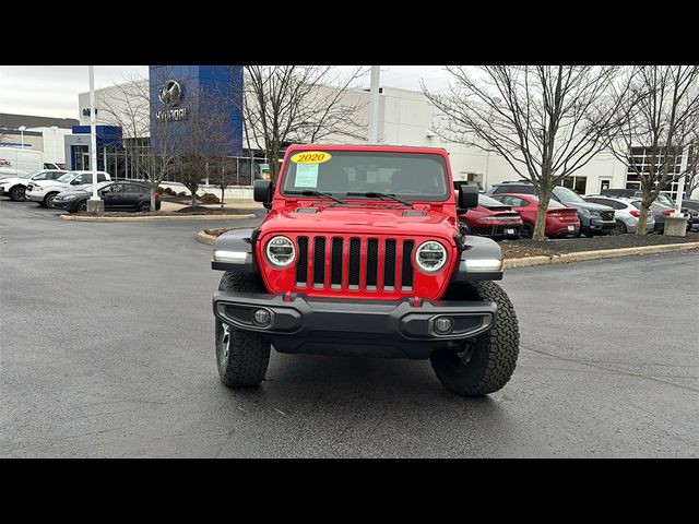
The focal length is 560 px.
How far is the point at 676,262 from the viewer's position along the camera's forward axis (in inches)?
547

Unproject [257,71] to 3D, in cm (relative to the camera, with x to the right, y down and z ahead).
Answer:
(-233, -482, 1416)

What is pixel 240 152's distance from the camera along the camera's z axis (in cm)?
3145

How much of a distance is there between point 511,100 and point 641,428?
1021cm

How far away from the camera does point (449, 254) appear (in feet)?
13.0

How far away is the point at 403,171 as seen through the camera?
5.15 m

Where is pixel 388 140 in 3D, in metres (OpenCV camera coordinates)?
(2.66, -8.37, 38.47)

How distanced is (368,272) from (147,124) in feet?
105

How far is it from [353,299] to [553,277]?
25.7ft

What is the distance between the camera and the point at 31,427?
12.3 feet

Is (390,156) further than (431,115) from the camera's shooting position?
No

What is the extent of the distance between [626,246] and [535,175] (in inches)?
146

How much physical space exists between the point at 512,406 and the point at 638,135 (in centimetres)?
1614

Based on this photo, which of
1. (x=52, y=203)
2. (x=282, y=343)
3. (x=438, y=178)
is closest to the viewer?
(x=282, y=343)

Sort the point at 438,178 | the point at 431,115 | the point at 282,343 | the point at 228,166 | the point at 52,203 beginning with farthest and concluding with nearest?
the point at 431,115, the point at 228,166, the point at 52,203, the point at 438,178, the point at 282,343

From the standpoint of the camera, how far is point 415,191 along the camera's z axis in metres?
5.09

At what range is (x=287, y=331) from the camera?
372cm

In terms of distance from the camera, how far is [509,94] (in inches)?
497

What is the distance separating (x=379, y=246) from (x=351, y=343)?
70 centimetres

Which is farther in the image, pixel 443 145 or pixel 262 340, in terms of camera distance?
pixel 443 145

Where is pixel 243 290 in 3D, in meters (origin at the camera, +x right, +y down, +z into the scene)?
(-0.79, 0.21, 4.16)

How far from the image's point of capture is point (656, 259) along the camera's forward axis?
14383 millimetres

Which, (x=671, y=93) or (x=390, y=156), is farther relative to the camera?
(x=671, y=93)
